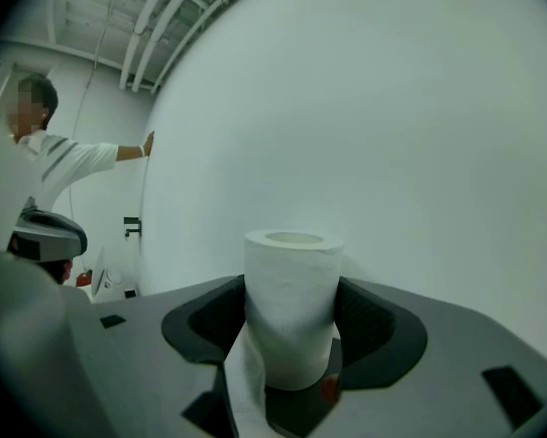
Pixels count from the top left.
- Depth estimate for the point at 349,287, please.
A. 3.0 inches
B. 1.5 inches
- A.
- Any idea how far the point at 397,202 is from the point at 349,287?
A. 4.2 inches
B. 2.6 inches
- B.
- How far does the point at 199,170 lie from the point of view of this shot?
A. 9.6 inches
B. 17.6 inches
- A.
- Say whether the point at 341,90 is located less than 9 inches from the camera that shot this.
A. Yes
B. No
- A.
